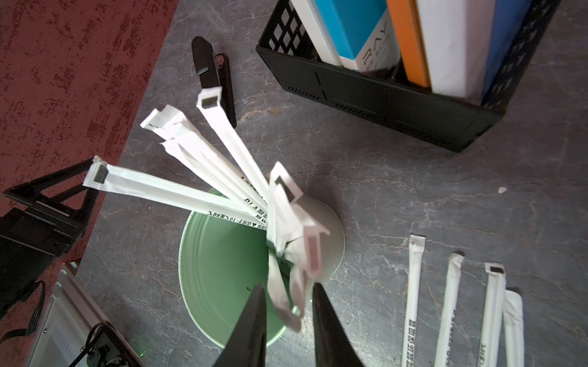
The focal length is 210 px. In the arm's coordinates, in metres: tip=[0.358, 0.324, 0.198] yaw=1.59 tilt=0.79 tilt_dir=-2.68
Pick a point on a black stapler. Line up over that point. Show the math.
Black stapler: at (213, 69)
Where the gripper would land: (349, 256)
Gap right in the image: about -0.197 m
Gap up in the image: about 0.273 m
Image right, in the arm's axes = (cos(yaw), sin(yaw)) = (cos(1.59), sin(1.59)) = (-0.019, 1.000)
Image up, in the arm's axes = (-sin(yaw), cos(yaw)) = (-1.000, -0.019)
Move = gap right * image right + gap up * image up = -0.197 * (-0.019, 1.000) + 0.273 * (-1.000, -0.019) = (-0.269, -0.202) m
New position = tip + move = (0.358, 0.324) + (-0.269, -0.202) = (0.089, 0.122) m
Length of the move = sqrt((-0.269)^2 + (-0.202)^2) = 0.336 m
Lined up before moving (within 0.02 m)? 0.336 >= 0.02, so no
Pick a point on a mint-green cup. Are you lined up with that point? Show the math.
Mint-green cup: at (216, 254)
Where the gripper would land: (349, 256)
Gap right in the image: about -0.099 m
Gap up in the image: about 0.008 m
Image right, in the arm's axes = (cos(yaw), sin(yaw)) = (cos(1.59), sin(1.59)) = (-0.019, 1.000)
Image up, in the arm's axes = (-sin(yaw), cos(yaw)) = (-1.000, -0.019)
Move = gap right * image right + gap up * image up = -0.099 * (-0.019, 1.000) + 0.008 * (-1.000, -0.019) = (-0.006, -0.099) m
New position = tip + move = (0.358, 0.324) + (-0.006, -0.099) = (0.352, 0.225) m
Length of the move = sqrt((-0.006)^2 + (-0.099)^2) = 0.099 m
Lined up (within 0.02 m)? 0.099 >= 0.02, so no
